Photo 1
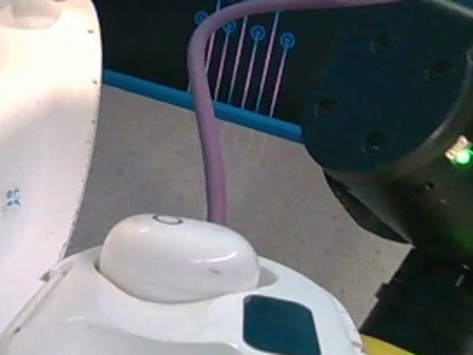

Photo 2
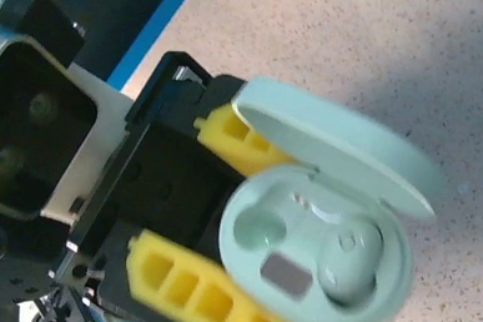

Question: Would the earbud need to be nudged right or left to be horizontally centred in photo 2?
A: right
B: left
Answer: B: left

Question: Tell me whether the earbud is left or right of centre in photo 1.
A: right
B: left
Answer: B: left

